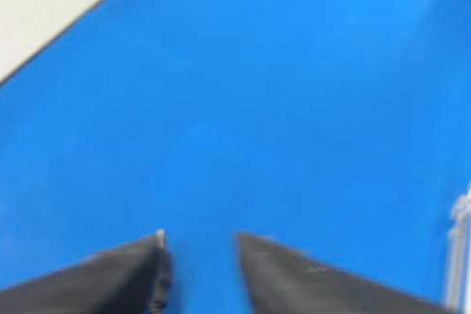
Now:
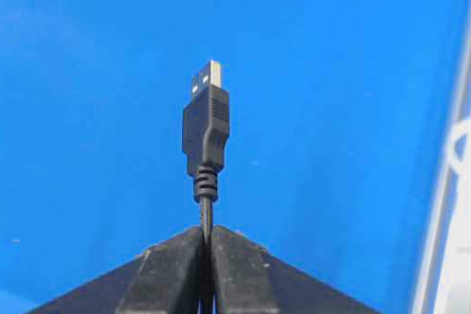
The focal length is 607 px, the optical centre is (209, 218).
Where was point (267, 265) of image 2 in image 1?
on the gripper
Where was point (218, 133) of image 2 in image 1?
moved
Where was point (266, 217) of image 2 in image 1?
out of view
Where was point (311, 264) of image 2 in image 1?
out of view
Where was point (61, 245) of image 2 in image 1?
out of view
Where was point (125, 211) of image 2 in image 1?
out of view
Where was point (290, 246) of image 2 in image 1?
out of view
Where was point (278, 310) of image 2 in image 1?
on the gripper
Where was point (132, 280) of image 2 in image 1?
on the gripper
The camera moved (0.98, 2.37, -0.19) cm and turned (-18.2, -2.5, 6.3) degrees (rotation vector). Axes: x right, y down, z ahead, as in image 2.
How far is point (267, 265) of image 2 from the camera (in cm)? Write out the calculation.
Match in image 1: it moves with the camera, so can't triangulate
Estimated depth ≈ 11.4 cm
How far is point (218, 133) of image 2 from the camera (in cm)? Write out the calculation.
Match in image 1: it moved, so can't triangulate
Estimated depth ≈ 16.6 cm
